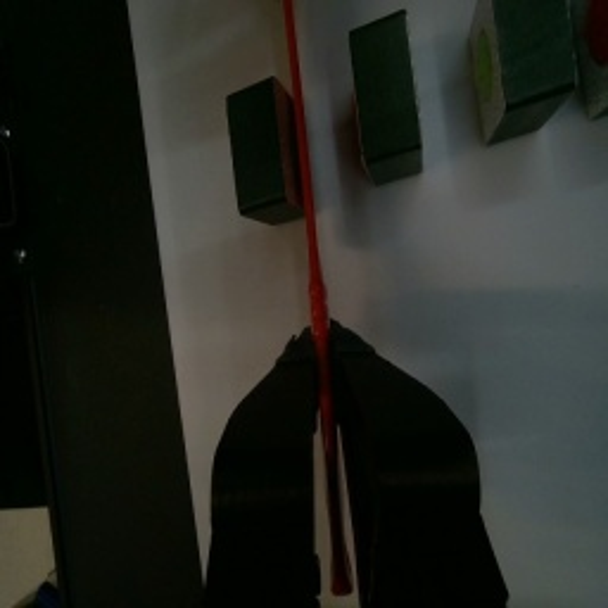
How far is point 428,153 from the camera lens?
16.4 cm

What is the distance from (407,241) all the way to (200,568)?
0.582ft

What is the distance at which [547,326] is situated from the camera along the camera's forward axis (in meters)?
0.15

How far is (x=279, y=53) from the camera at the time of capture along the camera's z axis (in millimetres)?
183

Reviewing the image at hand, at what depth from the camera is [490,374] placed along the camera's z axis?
0.528 ft

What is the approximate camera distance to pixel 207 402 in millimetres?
205

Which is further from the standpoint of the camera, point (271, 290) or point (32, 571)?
point (32, 571)

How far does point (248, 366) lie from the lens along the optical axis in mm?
196

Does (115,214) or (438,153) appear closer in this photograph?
(438,153)

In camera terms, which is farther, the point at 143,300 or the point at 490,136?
the point at 143,300

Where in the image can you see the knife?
(307, 174)

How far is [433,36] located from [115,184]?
180 millimetres

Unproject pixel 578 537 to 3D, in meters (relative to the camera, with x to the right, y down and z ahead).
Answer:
(0.114, 0.073, 0.154)

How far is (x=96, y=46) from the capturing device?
21.6 cm

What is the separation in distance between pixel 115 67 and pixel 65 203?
0.229 ft

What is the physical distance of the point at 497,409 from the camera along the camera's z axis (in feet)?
0.53

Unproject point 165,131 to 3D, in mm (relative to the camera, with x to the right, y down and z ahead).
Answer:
(-78, -72, 205)

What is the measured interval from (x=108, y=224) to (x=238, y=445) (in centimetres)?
18.8
